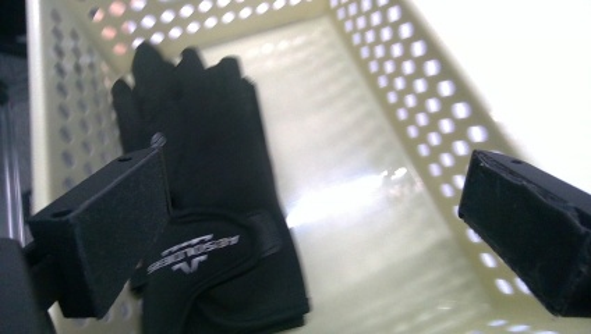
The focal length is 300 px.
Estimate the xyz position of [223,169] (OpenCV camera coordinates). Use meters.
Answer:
(-0.042, 0.002, 0.181)

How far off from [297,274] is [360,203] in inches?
2.58

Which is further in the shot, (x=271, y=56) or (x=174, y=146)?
(x=271, y=56)

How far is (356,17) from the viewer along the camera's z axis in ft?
0.746

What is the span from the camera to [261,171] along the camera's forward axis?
0.184 meters

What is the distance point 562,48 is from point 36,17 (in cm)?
39.2

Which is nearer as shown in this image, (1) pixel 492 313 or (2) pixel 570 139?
(1) pixel 492 313

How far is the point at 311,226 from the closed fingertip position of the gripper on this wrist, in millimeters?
90

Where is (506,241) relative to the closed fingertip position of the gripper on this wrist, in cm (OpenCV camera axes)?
(3.7, 1.0, -4.5)

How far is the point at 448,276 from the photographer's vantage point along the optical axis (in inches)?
7.29

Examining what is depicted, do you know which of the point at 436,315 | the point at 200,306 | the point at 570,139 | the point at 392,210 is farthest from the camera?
the point at 570,139

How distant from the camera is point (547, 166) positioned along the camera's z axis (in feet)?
0.715

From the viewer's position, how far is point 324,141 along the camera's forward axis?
0.221 meters

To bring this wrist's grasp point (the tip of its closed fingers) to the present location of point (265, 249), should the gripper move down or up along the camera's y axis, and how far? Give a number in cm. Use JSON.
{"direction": "down", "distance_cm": 3.9}

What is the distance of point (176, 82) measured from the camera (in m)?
0.216

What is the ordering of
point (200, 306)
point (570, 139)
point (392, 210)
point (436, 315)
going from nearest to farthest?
1. point (200, 306)
2. point (436, 315)
3. point (392, 210)
4. point (570, 139)

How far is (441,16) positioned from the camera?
27.4 centimetres

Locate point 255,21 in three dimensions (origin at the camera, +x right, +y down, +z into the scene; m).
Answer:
(-0.033, -0.124, 0.258)

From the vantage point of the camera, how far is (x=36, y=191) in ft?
0.431

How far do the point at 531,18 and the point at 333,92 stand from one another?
0.674ft

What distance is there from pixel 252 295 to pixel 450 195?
0.132 meters

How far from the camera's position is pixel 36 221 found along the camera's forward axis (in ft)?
0.171

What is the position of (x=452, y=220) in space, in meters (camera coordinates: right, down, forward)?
(0.101, 0.035, 0.191)

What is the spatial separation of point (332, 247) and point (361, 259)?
0.020 meters

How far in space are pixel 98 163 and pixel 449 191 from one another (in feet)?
0.695

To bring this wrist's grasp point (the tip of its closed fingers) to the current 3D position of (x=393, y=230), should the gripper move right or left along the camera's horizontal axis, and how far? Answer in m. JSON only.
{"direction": "right", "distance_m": 0.054}

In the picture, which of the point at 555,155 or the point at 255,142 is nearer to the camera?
the point at 255,142
